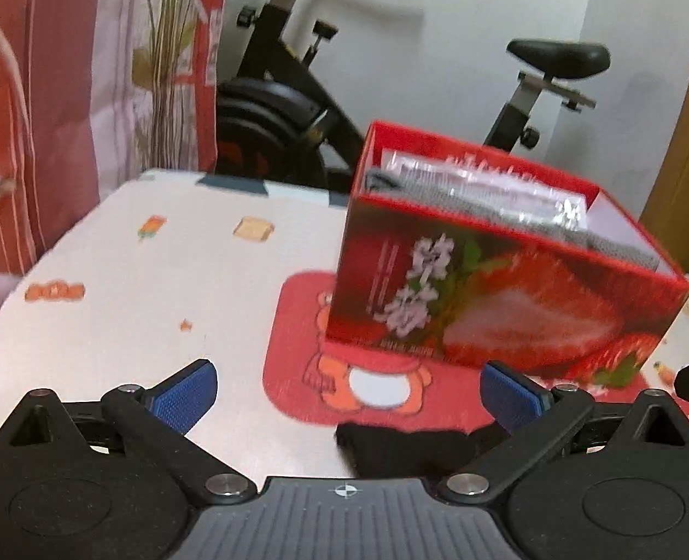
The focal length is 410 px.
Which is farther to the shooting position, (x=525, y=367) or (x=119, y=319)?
(x=525, y=367)

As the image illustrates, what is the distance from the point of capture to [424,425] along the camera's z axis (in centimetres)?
27.5

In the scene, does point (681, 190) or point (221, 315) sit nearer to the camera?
point (221, 315)

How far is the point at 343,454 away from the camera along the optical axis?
24.6cm

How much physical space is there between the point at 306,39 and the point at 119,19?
76.7 cm

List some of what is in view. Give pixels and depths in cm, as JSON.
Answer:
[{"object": "black sock", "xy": [409, 449], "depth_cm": 23.2}, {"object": "red bear-printed mat", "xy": [387, 391], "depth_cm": 29.6}, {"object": "exercise bike", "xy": [300, 80], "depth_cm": 81.5}, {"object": "table", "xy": [136, 293], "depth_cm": 32.7}]

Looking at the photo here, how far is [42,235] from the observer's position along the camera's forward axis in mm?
335

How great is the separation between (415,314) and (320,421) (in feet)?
0.35

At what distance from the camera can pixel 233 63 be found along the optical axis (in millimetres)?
1009

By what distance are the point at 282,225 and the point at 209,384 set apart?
355 mm

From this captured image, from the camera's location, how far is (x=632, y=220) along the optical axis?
0.36 meters

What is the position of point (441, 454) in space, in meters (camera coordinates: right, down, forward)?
(0.059, 0.106, 0.229)

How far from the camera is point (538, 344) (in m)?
0.30

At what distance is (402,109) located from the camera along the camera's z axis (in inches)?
43.09

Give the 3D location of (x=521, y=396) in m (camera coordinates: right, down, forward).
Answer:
(0.049, 0.033, 0.103)

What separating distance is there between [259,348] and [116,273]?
0.16m

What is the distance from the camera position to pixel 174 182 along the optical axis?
51.2 centimetres

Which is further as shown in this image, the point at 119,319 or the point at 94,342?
the point at 119,319
